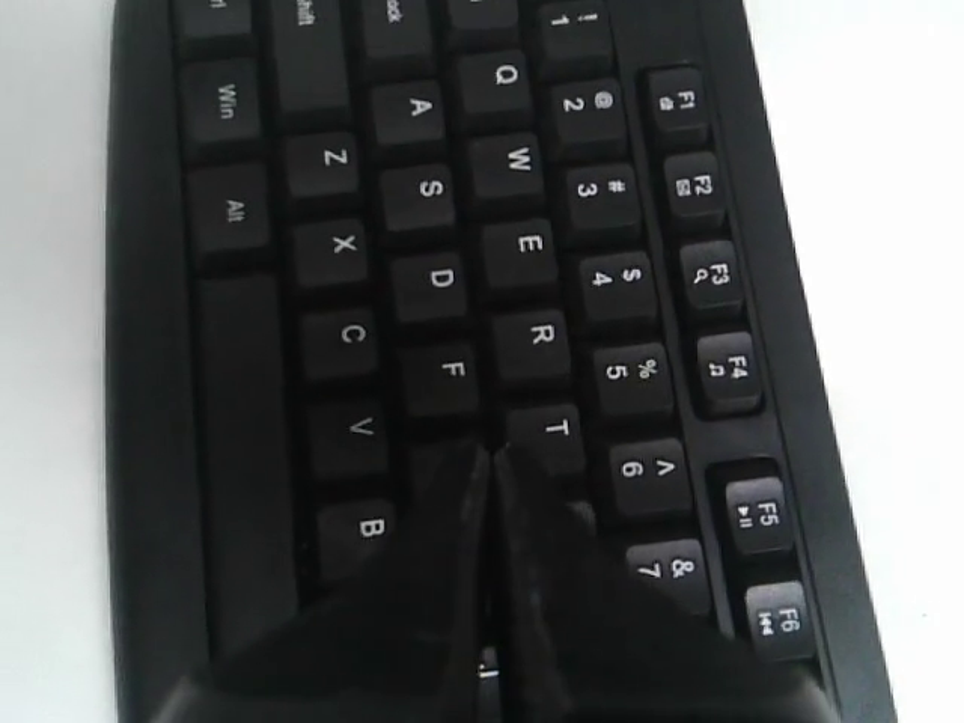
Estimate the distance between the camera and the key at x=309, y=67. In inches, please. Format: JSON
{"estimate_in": 6.1}
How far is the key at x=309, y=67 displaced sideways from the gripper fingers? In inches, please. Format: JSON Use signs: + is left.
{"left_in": 1.4}
